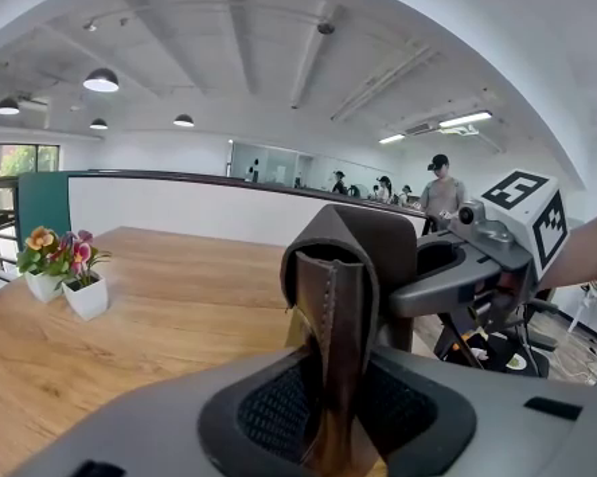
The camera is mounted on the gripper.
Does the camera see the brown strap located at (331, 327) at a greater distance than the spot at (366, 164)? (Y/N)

N

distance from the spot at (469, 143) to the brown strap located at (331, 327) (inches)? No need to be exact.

224 inches

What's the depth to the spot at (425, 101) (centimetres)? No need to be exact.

327 centimetres

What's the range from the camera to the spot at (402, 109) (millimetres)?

3924 millimetres

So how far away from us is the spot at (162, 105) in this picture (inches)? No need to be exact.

181 inches

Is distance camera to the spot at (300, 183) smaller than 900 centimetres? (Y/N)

Y

